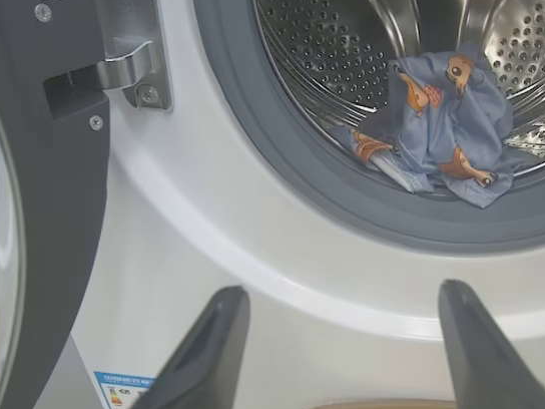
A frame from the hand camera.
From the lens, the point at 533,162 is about 13.3 in away.
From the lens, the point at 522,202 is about 12.8 in away.
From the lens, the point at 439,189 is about 14.4 in away.
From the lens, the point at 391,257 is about 13.7 in away.
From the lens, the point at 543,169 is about 13.2 in away.
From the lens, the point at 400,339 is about 14.6 in away.
